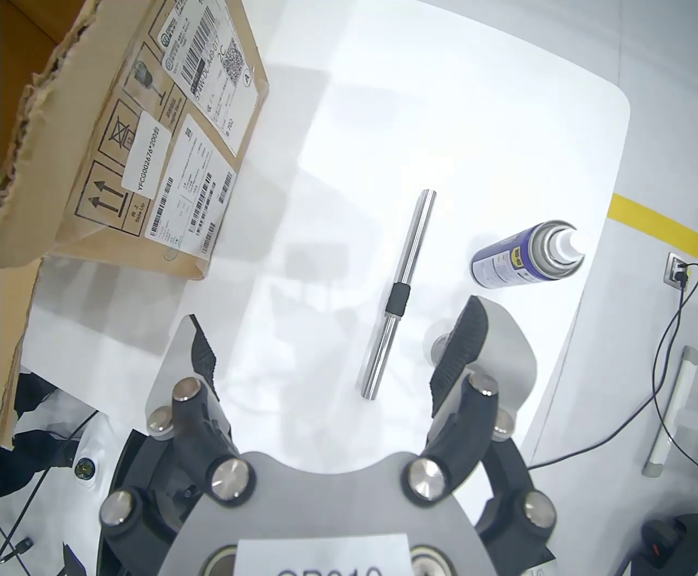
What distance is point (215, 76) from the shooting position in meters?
0.195

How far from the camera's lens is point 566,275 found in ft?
0.595

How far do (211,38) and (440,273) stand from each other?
0.915ft

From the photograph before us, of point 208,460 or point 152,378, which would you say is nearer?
point 208,460

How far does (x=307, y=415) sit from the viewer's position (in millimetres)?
275

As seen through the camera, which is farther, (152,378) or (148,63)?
(152,378)

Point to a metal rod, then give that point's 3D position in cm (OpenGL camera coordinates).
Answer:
(399,293), at (5.9, -1.0, -26.4)

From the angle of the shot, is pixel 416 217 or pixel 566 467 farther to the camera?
pixel 566 467

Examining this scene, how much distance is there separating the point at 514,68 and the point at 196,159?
14.19 inches

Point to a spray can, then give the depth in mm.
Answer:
(524,259), 192 mm

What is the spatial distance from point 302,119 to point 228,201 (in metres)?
0.122

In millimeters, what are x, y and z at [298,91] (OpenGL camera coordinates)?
(-48, 219, -288)

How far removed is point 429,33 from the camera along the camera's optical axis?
11.24 inches

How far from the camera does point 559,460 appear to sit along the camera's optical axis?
0.780 meters

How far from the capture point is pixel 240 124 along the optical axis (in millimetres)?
254

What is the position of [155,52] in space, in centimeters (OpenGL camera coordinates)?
(-10.6, 13.4, -13.9)

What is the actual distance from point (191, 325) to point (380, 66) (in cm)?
34.0

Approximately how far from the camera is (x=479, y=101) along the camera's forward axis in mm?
281

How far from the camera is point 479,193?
0.916 feet
